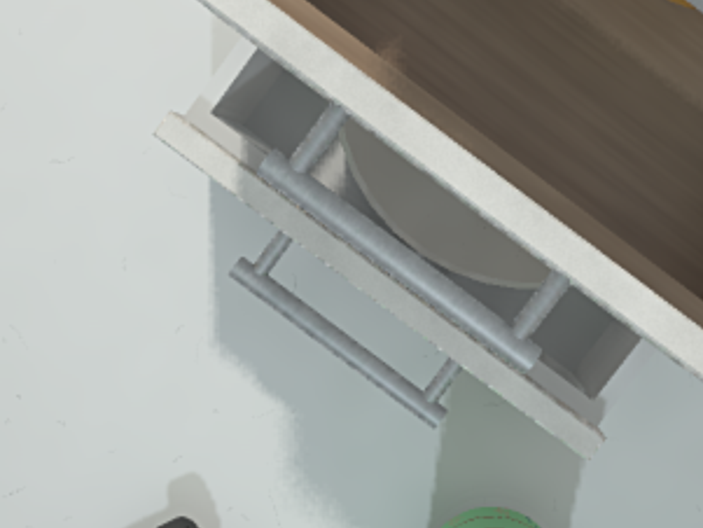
Q: Could you check if the surface at column 437, row 216 is closer to the camera than 1 m? Answer in JSON.
A: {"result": true}
Q: I'd like the distance from the camera to the surface at column 512, row 225. [metres] Answer in JSON.
A: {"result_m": 0.319}
Q: Can you see whether the surface at column 517, row 15 or the surface at column 594, row 377 is farther from the camera? Answer in JSON.
A: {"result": "surface at column 594, row 377"}
Q: How far does the camera sit from the surface at column 379, row 150 (metres)? Answer in JSON.
A: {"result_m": 0.499}
Q: Which one is more distant from the lens: the surface at column 274, row 206 or the surface at column 176, row 218? Answer in JSON.
A: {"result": "surface at column 176, row 218"}
